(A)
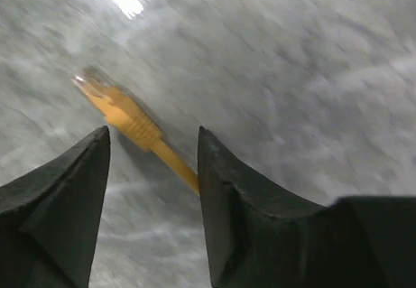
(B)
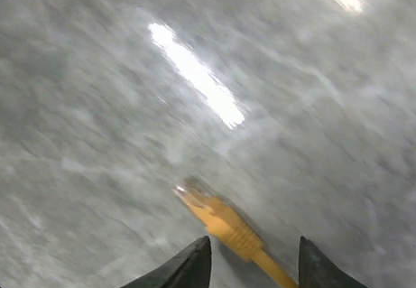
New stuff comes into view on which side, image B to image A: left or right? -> right
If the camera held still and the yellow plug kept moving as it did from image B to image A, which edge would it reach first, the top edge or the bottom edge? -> the top edge
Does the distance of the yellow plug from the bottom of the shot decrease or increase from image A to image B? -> decrease
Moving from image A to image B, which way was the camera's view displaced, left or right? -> left
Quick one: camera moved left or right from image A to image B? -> left
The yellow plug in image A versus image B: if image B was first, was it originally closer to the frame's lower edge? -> yes
